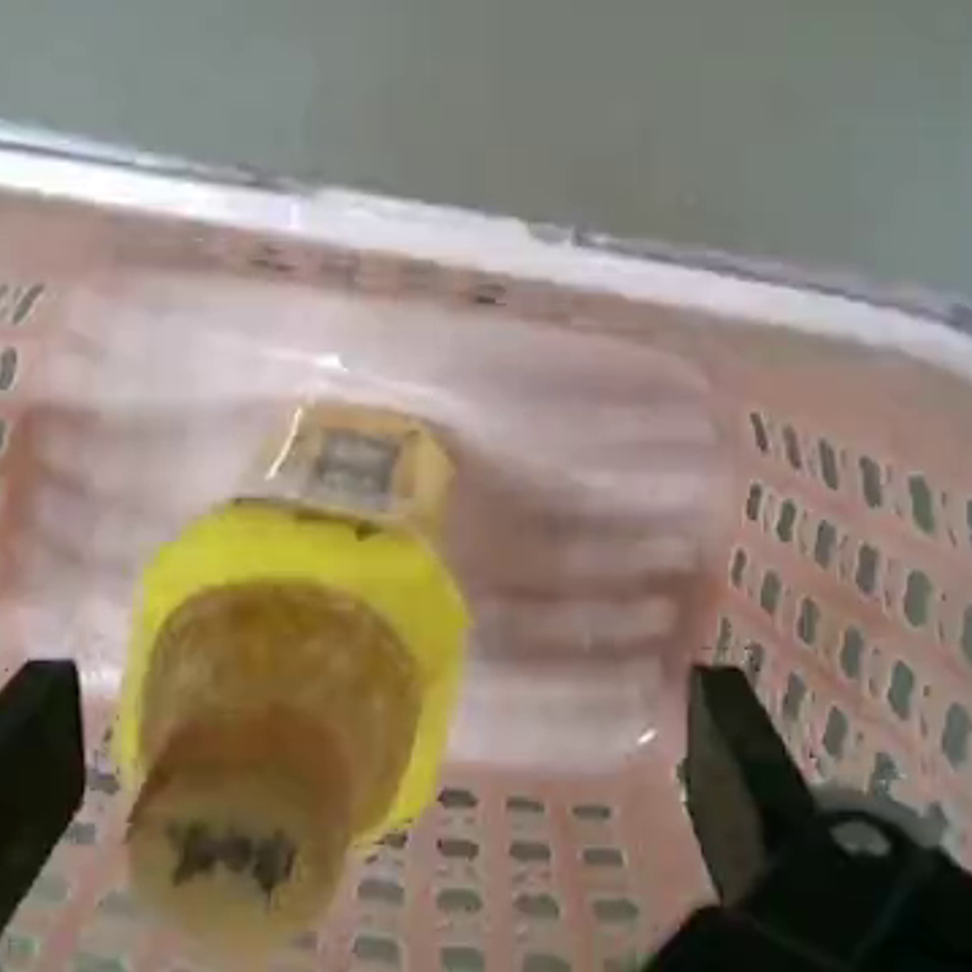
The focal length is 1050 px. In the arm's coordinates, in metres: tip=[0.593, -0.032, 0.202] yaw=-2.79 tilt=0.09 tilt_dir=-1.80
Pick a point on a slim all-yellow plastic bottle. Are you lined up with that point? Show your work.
Slim all-yellow plastic bottle: at (285, 699)
Going straight down, the gripper lands at: (392, 637)
Error right in the picture ≈ -0.016 m
Error up in the picture ≈ -0.002 m
Picture right, in the arm's axes = (cos(yaw), sin(yaw)) = (cos(-2.79), sin(-2.79)) = (-0.939, -0.344)
Picture up, in the arm's axes = (-sin(yaw), cos(yaw)) = (0.344, -0.939)
Move = error right · picture right + error up · picture up = -0.016 · (-0.939, -0.344) + (-0.002) · (0.344, -0.939) = (0.014, 0.007) m
New position = tip + move = (0.593, -0.032) + (0.014, 0.007) = (0.607, -0.025) m
Distance to move = √(0.014² + 0.007²) = 0.016 m
Lined up (within 0.02 m)? 0.016 < 0.02, so yes
